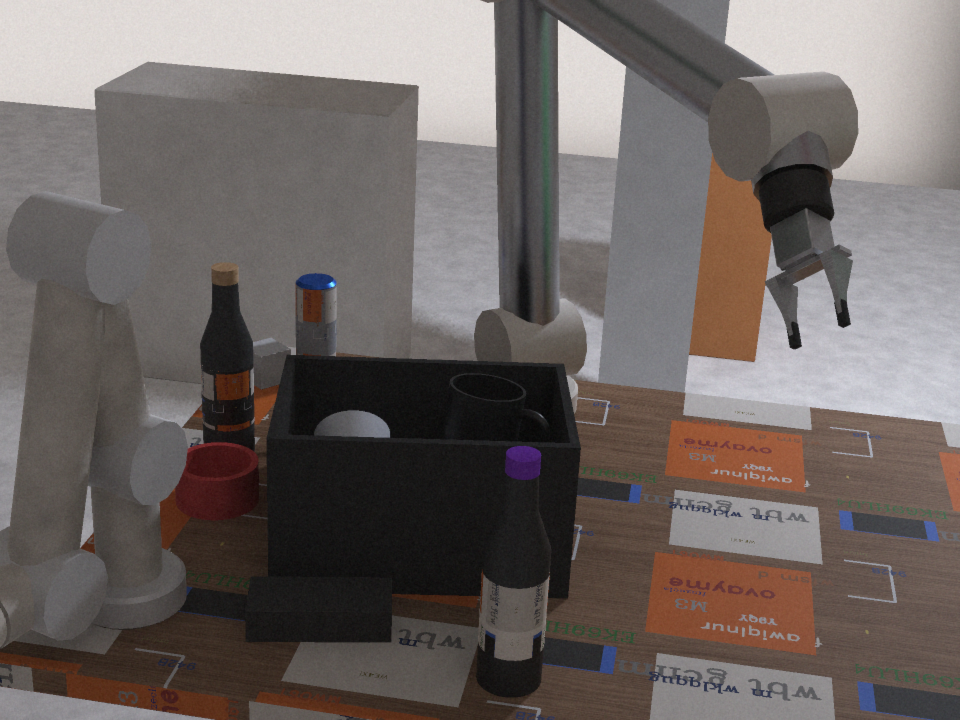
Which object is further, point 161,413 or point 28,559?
point 161,413

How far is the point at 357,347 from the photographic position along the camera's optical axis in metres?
3.626

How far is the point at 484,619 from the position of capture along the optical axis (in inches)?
50.24

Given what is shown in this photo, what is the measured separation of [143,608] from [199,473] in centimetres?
28.3

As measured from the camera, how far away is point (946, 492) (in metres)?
1.692

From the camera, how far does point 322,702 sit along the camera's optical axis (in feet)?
4.176

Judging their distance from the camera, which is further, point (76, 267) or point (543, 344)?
point (543, 344)

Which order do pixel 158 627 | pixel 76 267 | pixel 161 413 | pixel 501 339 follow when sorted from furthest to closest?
pixel 161 413 > pixel 501 339 > pixel 158 627 > pixel 76 267

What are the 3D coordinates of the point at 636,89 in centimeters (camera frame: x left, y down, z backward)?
(-33.4, -57.7, -306.3)

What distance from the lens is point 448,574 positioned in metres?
1.430

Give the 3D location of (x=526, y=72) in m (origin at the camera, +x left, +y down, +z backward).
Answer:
(-0.055, -0.337, -1.684)

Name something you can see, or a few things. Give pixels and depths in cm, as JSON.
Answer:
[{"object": "bottle", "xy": [514, 584], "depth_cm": 124.4}, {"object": "block", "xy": [268, 362], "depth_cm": 185.4}]

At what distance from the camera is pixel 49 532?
125.6 centimetres

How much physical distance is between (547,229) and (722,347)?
239.3 cm

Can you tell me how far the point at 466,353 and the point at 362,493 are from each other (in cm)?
263.4

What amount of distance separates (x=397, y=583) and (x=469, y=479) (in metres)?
0.137

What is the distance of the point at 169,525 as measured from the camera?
5.048 ft

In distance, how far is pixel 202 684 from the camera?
1288 millimetres
